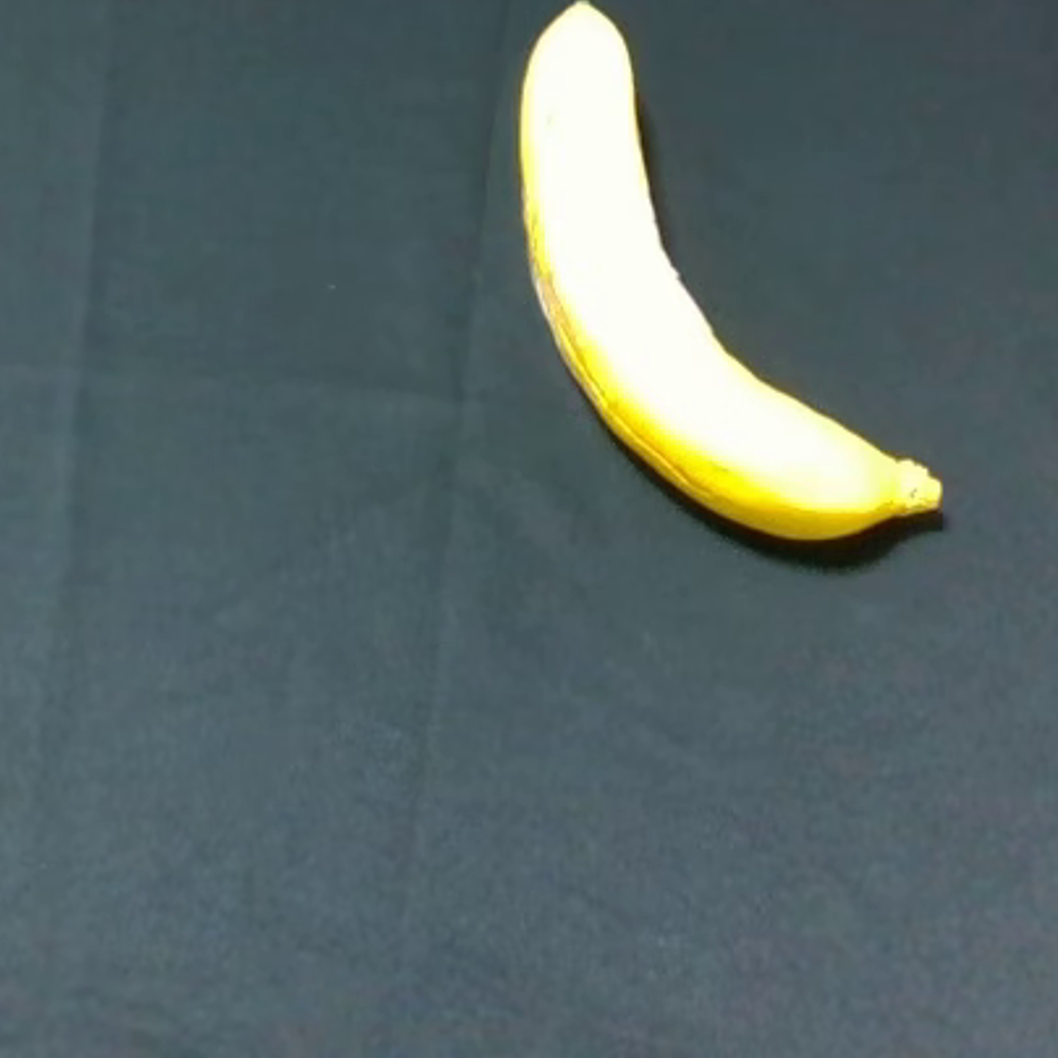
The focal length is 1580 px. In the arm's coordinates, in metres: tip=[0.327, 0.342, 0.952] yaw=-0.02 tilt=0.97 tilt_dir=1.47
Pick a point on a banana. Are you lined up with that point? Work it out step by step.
Banana: at (676, 312)
Where the gripper would land if lowered straight down: below the picture
Error right in the picture ≈ 0.074 m
Error up in the picture ≈ 0.194 m
Picture right, in the arm's axes = (cos(yaw), sin(yaw)) = (cos(-0.02), sin(-0.02)) = (1.000, -0.020)
Picture up, in the arm's axes = (-sin(yaw), cos(yaw)) = (0.020, 1.000)
Move = error right · picture right + error up · picture up = 0.074 · (1.000, -0.020) + 0.194 · (0.020, 1.000) = (0.078, 0.193) m
Goal = tip + move = (0.327, 0.342) + (0.078, 0.193) = (0.405, 0.535) m
Length of the move = √(0.078² + 0.193²) = 0.208 m
Lined up (within 0.02 m)? 0.208 ≥ 0.02, so no
